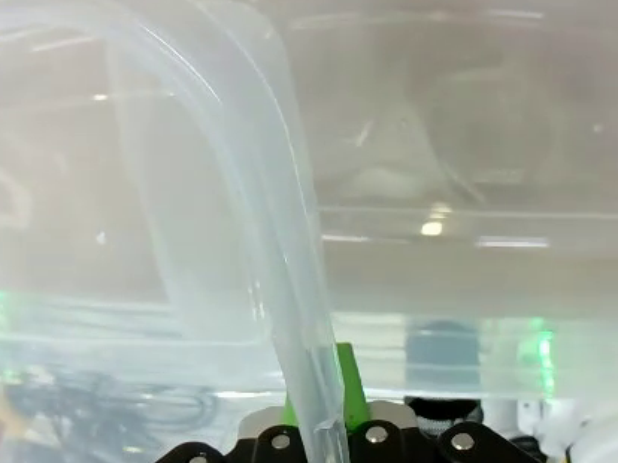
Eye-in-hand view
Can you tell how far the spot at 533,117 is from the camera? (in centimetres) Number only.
27.3
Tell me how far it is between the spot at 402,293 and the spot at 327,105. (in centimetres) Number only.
13.5
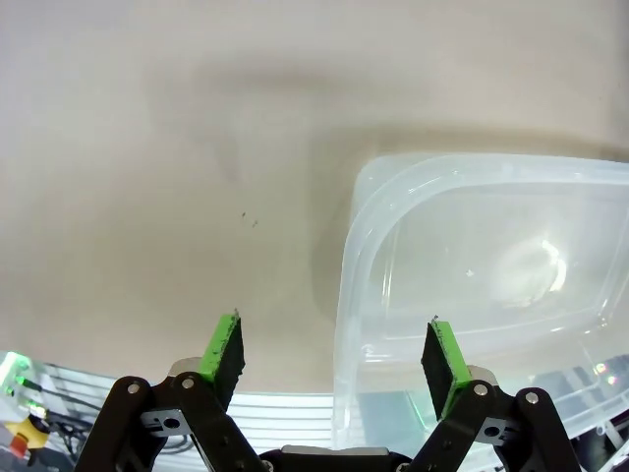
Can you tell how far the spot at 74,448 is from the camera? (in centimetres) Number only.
50.3
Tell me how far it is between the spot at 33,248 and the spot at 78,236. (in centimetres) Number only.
4.6
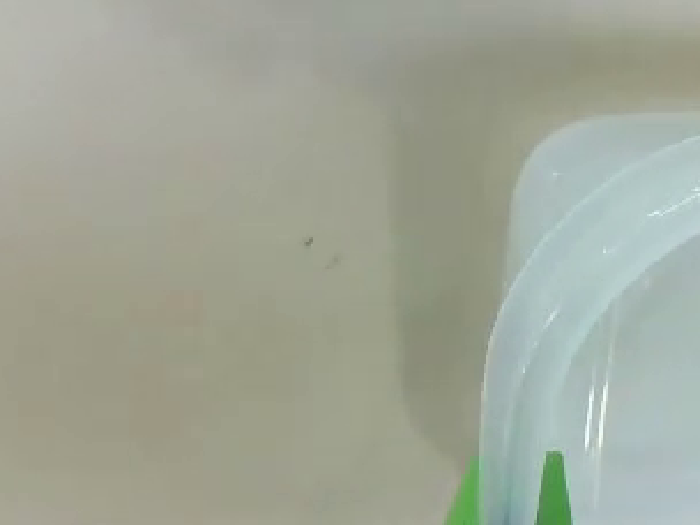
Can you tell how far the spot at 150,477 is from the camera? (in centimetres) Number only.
24.4
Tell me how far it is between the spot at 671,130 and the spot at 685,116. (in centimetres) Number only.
0.5
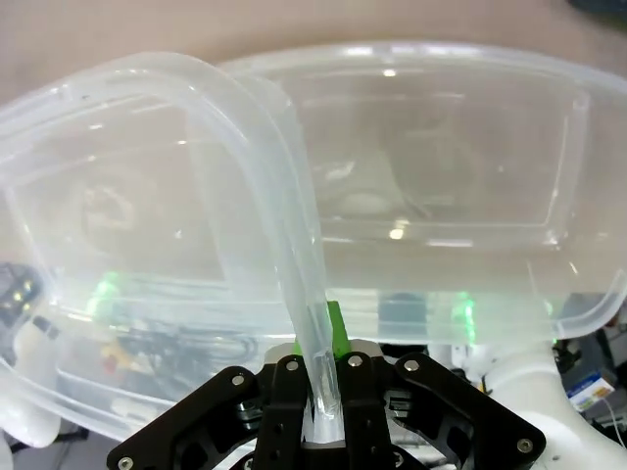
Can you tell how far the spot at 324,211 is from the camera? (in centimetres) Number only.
32.8
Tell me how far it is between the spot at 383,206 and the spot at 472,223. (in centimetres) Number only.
8.7
